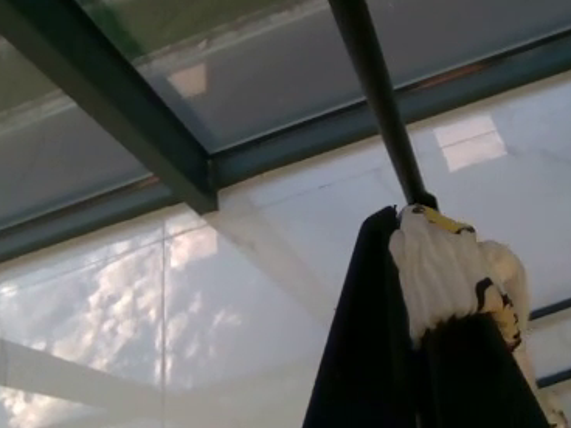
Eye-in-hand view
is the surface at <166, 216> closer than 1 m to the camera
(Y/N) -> N
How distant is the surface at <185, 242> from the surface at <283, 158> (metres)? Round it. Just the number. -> 0.4
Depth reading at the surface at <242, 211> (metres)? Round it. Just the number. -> 1.5
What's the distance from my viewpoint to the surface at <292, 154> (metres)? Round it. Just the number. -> 1.4
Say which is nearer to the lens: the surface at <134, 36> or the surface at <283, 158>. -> surface at <134, 36>
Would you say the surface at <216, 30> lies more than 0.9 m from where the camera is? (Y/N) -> Y
